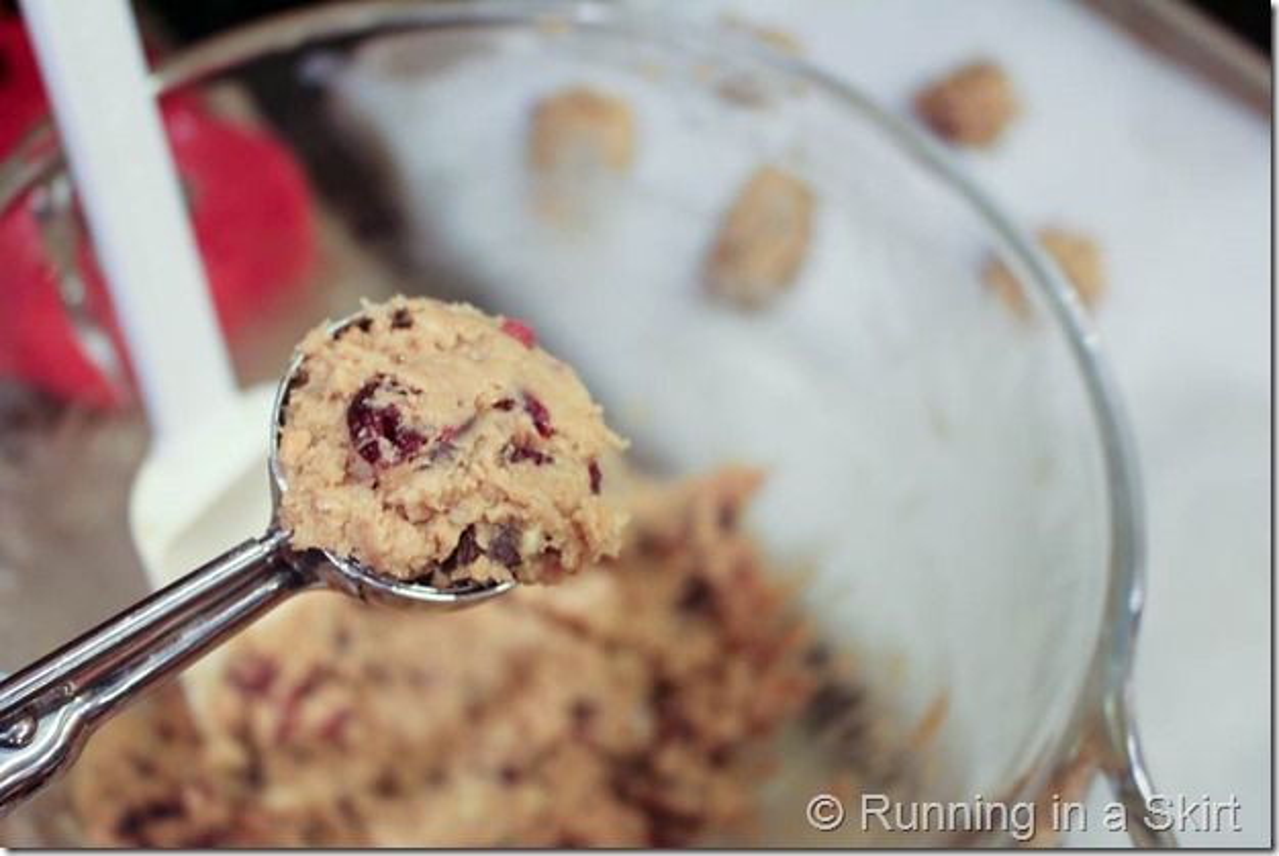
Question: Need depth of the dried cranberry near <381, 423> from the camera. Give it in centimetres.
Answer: I'd estimate 24.7 cm.

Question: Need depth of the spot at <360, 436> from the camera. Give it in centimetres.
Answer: I'd estimate 24.7 cm.

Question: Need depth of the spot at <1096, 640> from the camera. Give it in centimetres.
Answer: I'd estimate 30.4 cm.

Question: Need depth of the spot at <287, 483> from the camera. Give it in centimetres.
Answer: I'd estimate 24.8 cm.

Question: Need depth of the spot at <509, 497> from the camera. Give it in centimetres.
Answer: I'd estimate 25.0 cm.

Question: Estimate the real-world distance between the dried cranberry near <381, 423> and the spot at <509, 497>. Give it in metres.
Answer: Straight line: 0.019 m.

